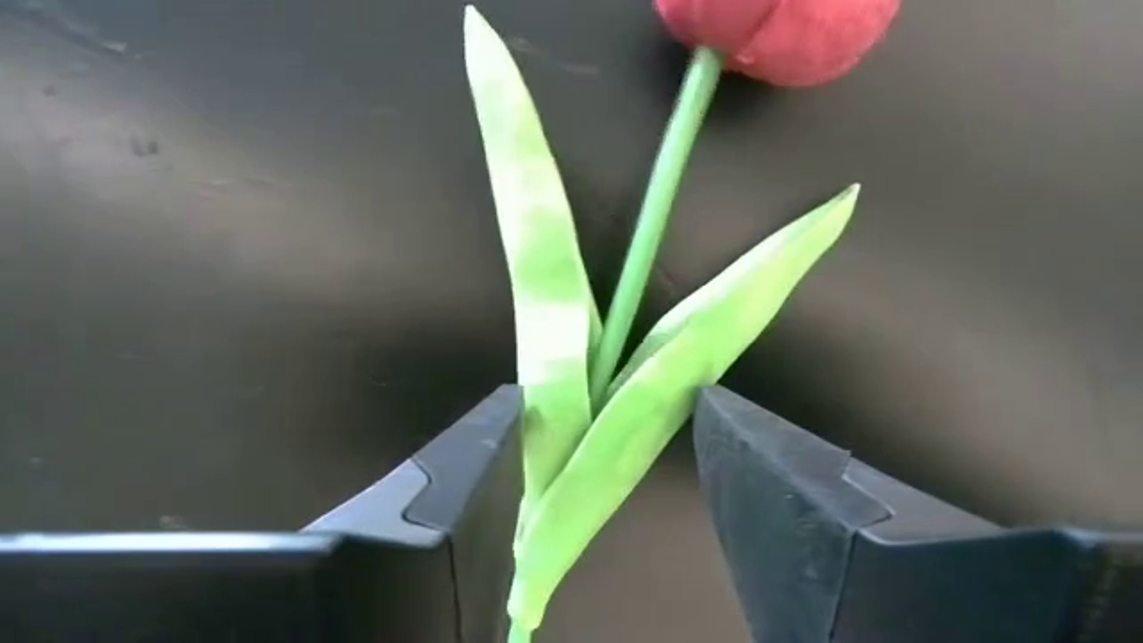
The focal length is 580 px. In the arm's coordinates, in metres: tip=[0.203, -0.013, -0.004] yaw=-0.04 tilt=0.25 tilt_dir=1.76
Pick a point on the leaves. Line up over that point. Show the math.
Leaves: pixel (534, 306)
Spot straight below the gripper: (624, 413)
Error right in the picture ≈ -0.016 m
Error up in the picture ≈ 0.021 m
Picture right, in the arm's axes = (cos(yaw), sin(yaw)) = (cos(-0.04), sin(-0.04)) = (0.999, -0.040)
Picture up, in the arm's axes = (-sin(yaw), cos(yaw)) = (0.040, 0.999)
Move = error right × picture right + error up × picture up = -0.016 × (0.999, -0.040) + 0.021 × (0.040, 0.999) = (-0.015, 0.022) m
New position = tip + move = (0.203, -0.013) + (-0.015, 0.022) = (0.188, 0.009) m
Distance to move = √((-0.015)² + 0.022²) = 0.027 m
Lined up before the move (within 0.02 m)? 0.027 ≥ 0.02, so no
